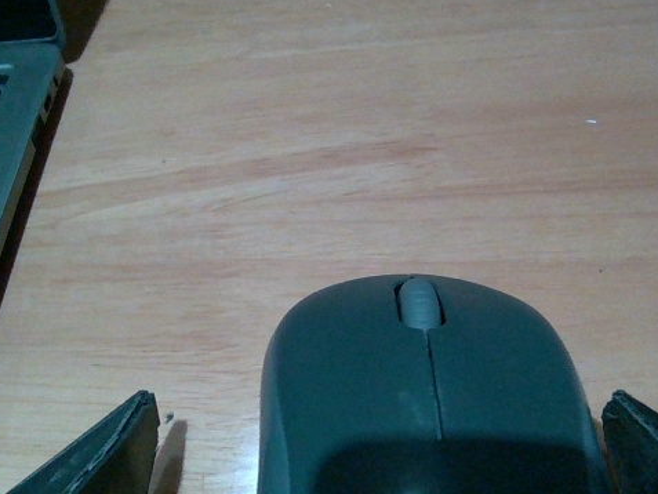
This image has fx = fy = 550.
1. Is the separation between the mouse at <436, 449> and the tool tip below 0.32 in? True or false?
False.
